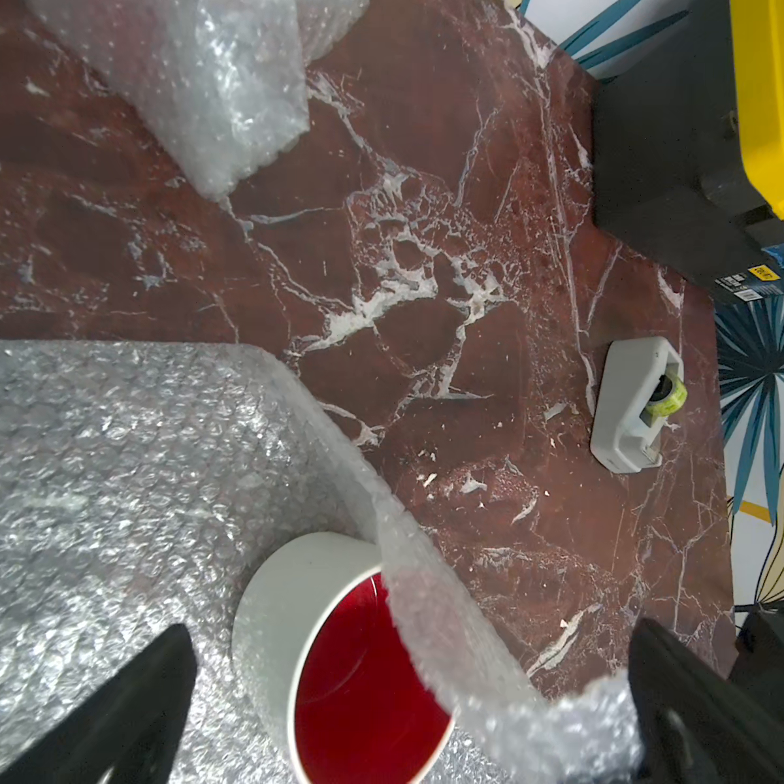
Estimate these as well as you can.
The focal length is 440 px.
- L/R of the bubble wrap seen at [44, 499] w.r.t. gripper: Left.
- forward gap from the fingertips along the tool axis to the bubble wrap seen at [44, 499]: 8.0 cm.
